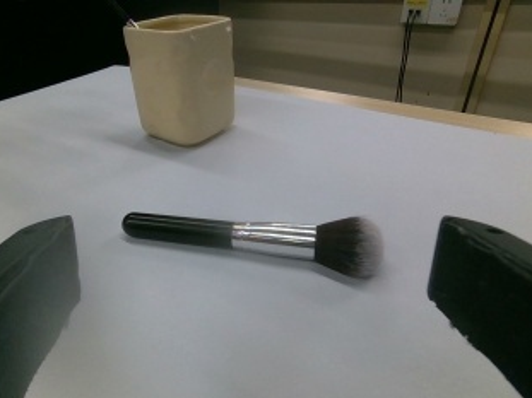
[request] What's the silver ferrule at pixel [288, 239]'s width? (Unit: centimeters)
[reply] 1.8 cm, roughly.
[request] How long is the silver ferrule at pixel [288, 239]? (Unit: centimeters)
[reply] Looks like 4.9 cm.
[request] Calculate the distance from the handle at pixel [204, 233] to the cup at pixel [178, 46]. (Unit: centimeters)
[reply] 17.0 cm or so.
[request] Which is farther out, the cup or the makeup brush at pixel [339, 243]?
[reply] The cup, it's more distant.
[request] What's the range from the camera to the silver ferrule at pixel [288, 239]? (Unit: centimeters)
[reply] 22.3 cm, roughly.
